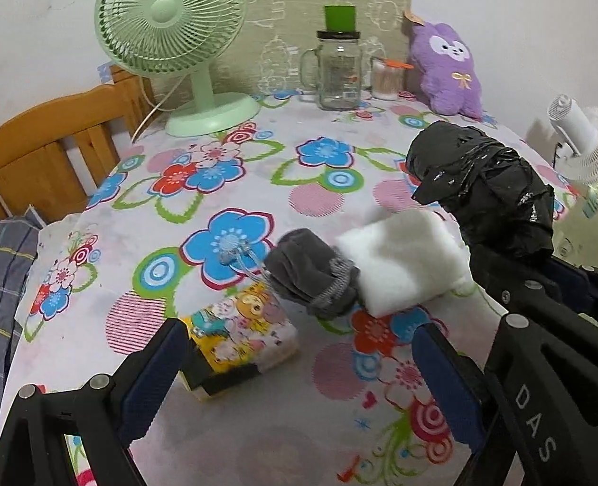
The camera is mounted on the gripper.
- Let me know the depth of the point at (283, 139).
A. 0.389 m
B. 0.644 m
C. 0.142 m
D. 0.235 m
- A.
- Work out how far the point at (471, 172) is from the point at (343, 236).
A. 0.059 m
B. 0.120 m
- B.
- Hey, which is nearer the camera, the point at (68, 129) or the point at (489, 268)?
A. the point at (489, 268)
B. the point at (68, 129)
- A.
